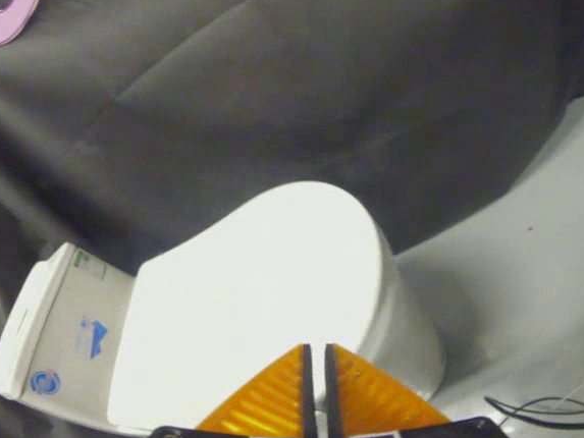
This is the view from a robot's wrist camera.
Question: Please tell me whether the spot at pixel column 133, row 29 or the floor @ column 555, row 279 is farther from the camera.
Answer: The floor @ column 555, row 279.

Question: What distance separates the floor @ column 555, row 279 from the spot at pixel column 335, row 69? Use centimeters. Roughly is fine.
Answer: 44 cm.

Question: distance camera the spot at pixel column 508, row 389
Use centimeters. Roughly is fine.
Answer: 31 cm.

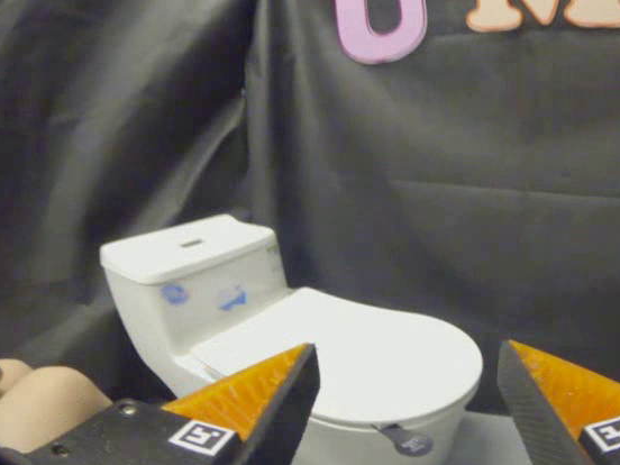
Question: Please tell me whether the tank @ column 190, row 288 or the white toilet @ column 364, row 449 is farther from the camera.
Answer: The tank.

Question: What distance separates the tank @ column 190, row 288 from the white toilet @ column 364, row 449? Use centimeters. Roughly is fine.
Answer: 39 cm.

Question: distance camera the spot at pixel column 364, row 271
Use centimeters. Roughly is fine.
Answer: 78 cm.

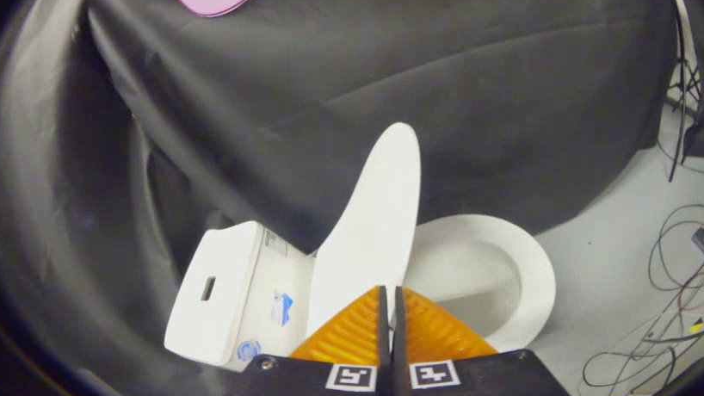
Question: Please tell me whether the spot at pixel column 204, row 26 or the spot at pixel column 290, row 200 is farther from the camera.
Answer: The spot at pixel column 290, row 200.

Question: What distance separates the spot at pixel column 317, row 115 from the spot at pixel column 204, row 26? Use centimeters. Roughly is fine.
Answer: 25 cm.

Question: distance camera the spot at pixel column 550, row 93
Use centimeters. Roughly is fine.
Answer: 31 cm.

